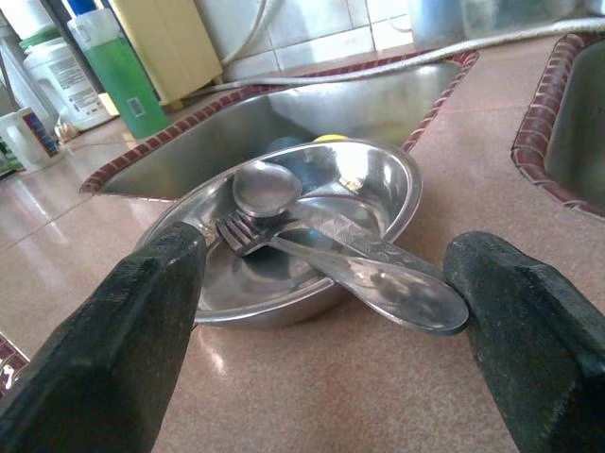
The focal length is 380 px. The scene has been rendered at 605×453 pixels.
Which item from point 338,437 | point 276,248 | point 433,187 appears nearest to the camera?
point 338,437

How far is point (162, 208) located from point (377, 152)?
184mm

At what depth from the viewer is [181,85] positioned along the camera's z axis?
62.9 centimetres

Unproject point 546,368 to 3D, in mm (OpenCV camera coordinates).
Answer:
(40, 24, 62)

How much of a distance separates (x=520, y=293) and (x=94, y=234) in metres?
0.309

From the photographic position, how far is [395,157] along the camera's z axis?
0.178 meters

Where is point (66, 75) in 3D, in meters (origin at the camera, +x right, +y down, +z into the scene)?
(-0.472, -0.296, 0.756)

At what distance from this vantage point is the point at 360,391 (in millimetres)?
116

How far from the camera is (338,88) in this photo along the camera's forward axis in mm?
520

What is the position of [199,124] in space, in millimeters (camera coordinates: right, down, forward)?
(-158, -153, 581)

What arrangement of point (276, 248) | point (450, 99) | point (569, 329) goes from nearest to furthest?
point (569, 329) → point (276, 248) → point (450, 99)

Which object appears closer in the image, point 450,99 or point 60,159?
point 450,99

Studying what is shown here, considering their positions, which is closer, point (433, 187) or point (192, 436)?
point (192, 436)

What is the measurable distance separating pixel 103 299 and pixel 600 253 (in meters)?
0.151

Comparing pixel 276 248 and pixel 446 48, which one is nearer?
pixel 276 248

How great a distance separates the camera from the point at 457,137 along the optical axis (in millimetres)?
240

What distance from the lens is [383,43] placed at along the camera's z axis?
54.1cm

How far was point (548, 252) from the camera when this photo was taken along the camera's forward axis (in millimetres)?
138

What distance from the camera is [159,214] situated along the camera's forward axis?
290mm

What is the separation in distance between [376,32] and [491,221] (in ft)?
1.516

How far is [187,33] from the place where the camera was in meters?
0.637

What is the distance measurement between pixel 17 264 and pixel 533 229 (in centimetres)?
35.1

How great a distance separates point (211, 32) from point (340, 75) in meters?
0.325
